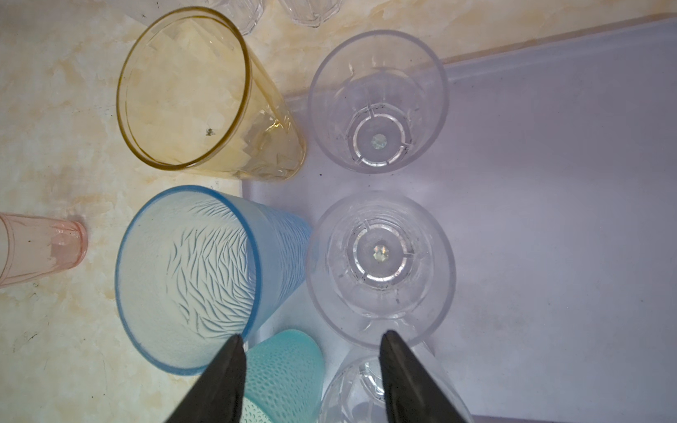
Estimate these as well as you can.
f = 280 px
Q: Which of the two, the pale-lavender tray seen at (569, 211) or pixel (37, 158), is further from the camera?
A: Pixel (37, 158)
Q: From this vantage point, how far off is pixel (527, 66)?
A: Approximately 23.4cm
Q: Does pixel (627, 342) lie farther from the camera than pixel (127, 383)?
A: Nope
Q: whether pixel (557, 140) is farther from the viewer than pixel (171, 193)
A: Yep
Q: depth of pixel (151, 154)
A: Approximately 14.1cm
